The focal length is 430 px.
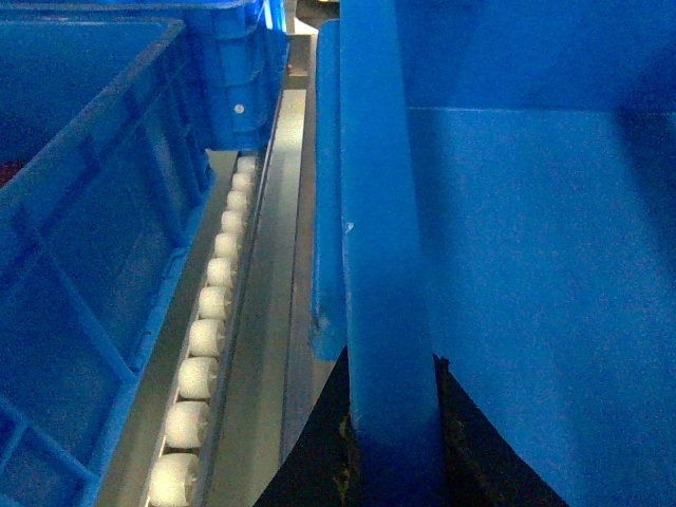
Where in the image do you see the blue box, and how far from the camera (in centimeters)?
(95,211), 25.5 centimeters

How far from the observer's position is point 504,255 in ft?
0.882

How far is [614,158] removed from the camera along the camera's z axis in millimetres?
305

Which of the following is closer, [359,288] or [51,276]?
[359,288]

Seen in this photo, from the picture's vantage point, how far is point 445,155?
301 mm

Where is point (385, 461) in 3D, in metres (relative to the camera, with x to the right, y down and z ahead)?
(0.006, 0.031, 0.066)

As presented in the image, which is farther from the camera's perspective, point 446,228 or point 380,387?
point 446,228

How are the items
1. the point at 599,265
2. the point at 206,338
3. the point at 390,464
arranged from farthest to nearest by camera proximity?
the point at 206,338 > the point at 599,265 > the point at 390,464

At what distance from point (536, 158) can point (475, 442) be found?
0.907 ft

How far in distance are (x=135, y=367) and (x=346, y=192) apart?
0.889ft

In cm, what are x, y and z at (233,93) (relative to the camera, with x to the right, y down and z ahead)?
(-12.4, -18.7, 46.6)

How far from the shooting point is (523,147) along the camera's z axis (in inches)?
12.04

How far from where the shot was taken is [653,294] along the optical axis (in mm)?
260

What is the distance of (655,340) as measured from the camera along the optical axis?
247 mm

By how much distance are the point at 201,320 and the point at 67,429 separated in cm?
13.4

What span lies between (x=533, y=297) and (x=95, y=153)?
27.4cm

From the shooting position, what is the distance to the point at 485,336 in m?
0.245

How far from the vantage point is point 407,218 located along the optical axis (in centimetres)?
8.4
